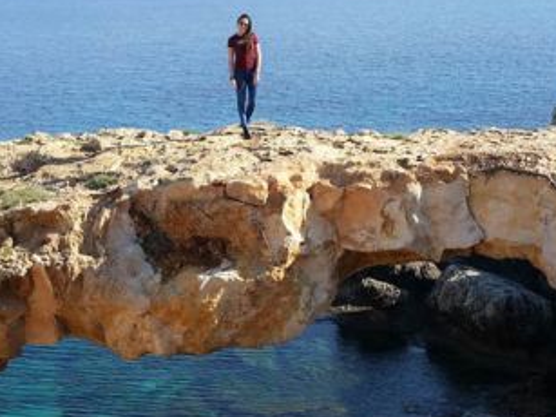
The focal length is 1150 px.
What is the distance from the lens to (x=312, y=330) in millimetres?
37571

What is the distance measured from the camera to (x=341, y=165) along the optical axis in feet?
60.6

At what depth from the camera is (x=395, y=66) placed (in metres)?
77.5

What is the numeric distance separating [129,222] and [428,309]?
2227 cm

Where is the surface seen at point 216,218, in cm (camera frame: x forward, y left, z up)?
(1813, 97, -16)

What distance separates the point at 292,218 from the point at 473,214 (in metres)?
2.89

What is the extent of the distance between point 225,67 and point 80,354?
44.8 m

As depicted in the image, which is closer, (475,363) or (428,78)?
(475,363)

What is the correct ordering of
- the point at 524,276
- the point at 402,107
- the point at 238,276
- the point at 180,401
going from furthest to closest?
the point at 402,107, the point at 524,276, the point at 180,401, the point at 238,276

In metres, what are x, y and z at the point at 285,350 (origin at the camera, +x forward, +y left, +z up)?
(35.49, -0.22, -4.40)

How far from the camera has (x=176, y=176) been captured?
1835 centimetres

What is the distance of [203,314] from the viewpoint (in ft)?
58.9

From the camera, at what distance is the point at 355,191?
18248mm

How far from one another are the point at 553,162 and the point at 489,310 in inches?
742

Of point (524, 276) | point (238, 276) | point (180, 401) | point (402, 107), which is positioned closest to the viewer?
point (238, 276)

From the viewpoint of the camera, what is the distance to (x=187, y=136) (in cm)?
2362

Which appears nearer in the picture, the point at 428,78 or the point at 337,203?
the point at 337,203

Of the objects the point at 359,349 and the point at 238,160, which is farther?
the point at 359,349

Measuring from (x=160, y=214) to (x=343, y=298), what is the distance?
22.3 m

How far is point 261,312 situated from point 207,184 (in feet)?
7.31

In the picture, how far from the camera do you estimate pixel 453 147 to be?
62.5 feet

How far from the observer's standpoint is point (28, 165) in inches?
882

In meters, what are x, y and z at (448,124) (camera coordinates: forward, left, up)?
(58.03, -8.53, 4.20)
